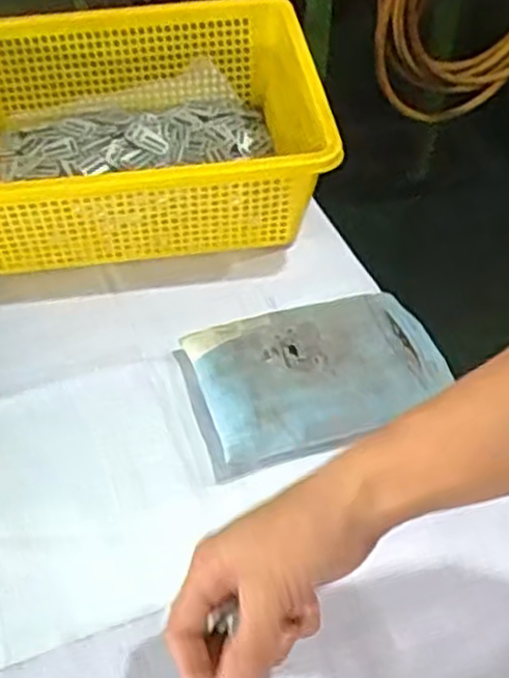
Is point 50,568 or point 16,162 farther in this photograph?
point 16,162

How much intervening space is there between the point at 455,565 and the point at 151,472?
0.198 metres

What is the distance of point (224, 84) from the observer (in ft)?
2.554

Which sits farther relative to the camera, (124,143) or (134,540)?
(124,143)

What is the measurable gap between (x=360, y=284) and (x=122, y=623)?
12.63 inches

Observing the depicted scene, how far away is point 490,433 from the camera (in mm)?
333

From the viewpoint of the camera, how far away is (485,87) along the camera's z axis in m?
1.551

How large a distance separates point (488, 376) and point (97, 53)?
53.5 cm

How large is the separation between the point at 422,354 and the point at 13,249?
0.317m

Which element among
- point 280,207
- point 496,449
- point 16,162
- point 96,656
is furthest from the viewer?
point 16,162

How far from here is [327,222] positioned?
26.01 inches

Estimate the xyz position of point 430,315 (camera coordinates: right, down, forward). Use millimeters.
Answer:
(429, -55, 1958)

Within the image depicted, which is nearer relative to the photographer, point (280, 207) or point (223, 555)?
point (223, 555)

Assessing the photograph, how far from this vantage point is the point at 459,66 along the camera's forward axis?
150.8 centimetres

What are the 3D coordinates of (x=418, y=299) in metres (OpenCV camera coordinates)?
(0.393, -0.094, 1.928)

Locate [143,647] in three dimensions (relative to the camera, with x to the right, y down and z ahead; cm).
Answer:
(-6.2, 17.3, 43.4)

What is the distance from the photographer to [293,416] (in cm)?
50.8

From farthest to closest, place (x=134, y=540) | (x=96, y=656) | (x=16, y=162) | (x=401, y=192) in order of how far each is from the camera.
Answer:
(x=401, y=192) > (x=16, y=162) > (x=134, y=540) > (x=96, y=656)

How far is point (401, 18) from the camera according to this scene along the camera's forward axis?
1377mm

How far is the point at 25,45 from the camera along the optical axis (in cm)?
70.1

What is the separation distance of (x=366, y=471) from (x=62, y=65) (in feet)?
1.772

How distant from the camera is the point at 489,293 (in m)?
1.967

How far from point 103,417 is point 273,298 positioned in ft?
0.550
